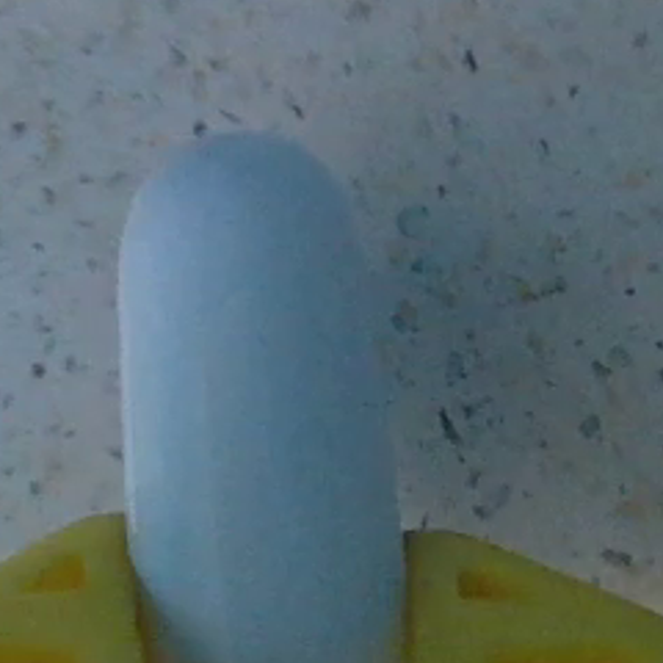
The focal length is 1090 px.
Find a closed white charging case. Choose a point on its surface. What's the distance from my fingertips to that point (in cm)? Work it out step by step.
Where the fingertips would meet: at (288, 592), depth: about 9.3 cm
Closed white charging case: at (247, 459), depth: about 8.0 cm
Forward = object depth - fingertip depth = 8.0 - 9.3 = -1.3 cm
Right of the fingertips: about -0.3 cm
Down from the fingertips: about -1.5 cm
Straight-line distance = sqrt(forward^2 + right^2 + down^2) = sqrt((-1.3)^2 + (-0.3)^2 + (-1.5)^2) = 2.0 cm
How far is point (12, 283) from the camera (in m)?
0.17
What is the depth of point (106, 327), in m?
0.16
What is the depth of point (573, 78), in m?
0.12
